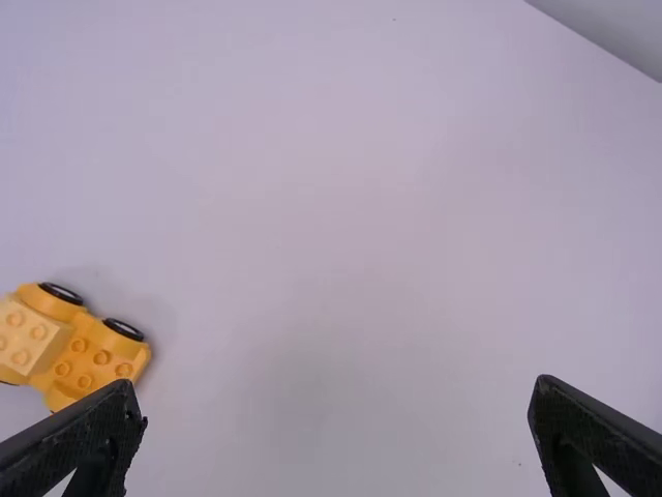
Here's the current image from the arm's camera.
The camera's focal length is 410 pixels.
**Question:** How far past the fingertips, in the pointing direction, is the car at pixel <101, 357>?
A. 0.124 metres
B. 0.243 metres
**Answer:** A.

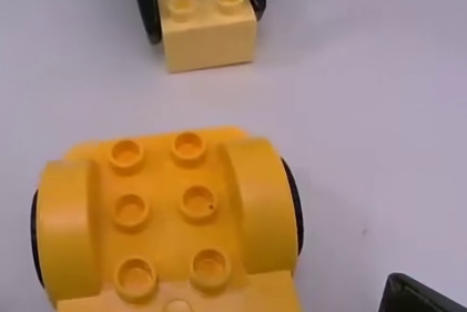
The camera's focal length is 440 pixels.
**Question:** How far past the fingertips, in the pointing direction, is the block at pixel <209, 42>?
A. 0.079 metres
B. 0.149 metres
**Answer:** A.

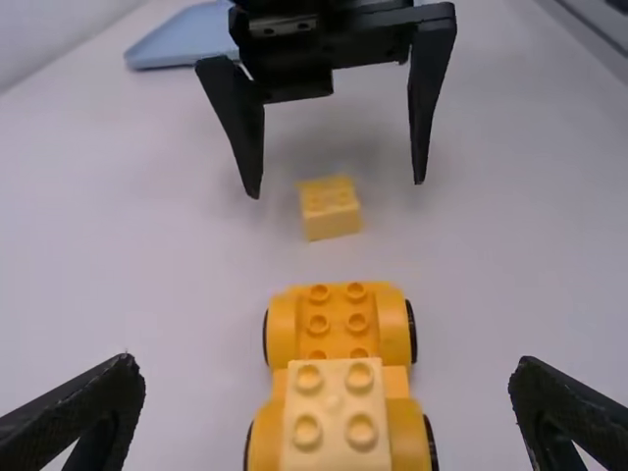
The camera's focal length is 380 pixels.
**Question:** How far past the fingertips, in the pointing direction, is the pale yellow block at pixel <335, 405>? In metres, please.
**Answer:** 0.013 metres

